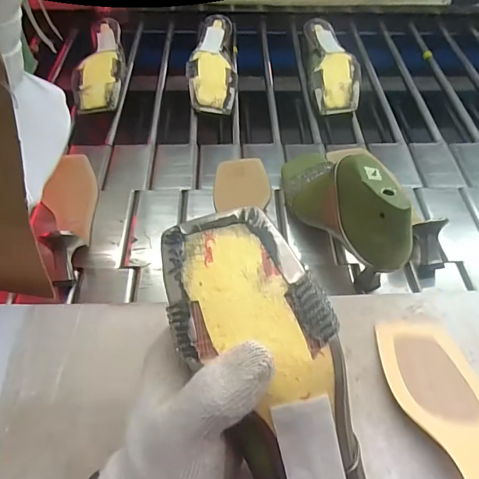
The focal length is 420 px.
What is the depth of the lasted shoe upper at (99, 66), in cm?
70.6
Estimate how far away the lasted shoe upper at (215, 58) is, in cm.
71.2
